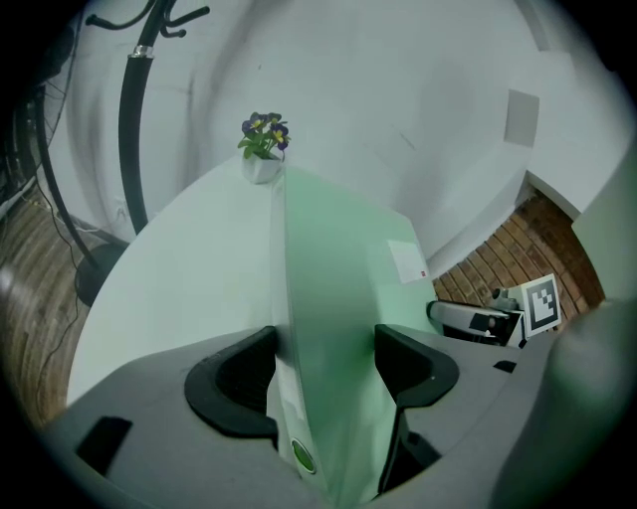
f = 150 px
Question: I'd like the distance from the camera to the spot at pixel (445, 197). Tell me briefly.
Answer: Around 52.4 centimetres.

Question: Say which is nearer to the lens: the spot at pixel (354, 390) or the spot at pixel (388, 319). Answer in a sentence.
Answer: I'd say the spot at pixel (354, 390).

Question: Depth-wise, the spot at pixel (301, 325) or the folder at (337, 278): which comes first? Answer in a sentence.
Answer: It looks like the spot at pixel (301, 325) is nearer.

Question: Between the spot at pixel (219, 217) and the spot at pixel (295, 314), which is nearer the lens? Answer in a sentence.
Answer: The spot at pixel (295, 314) is closest.

Question: Camera distance of the spot at pixel (283, 252)? Tell me briefly.
Answer: About 8.7 centimetres from the camera.

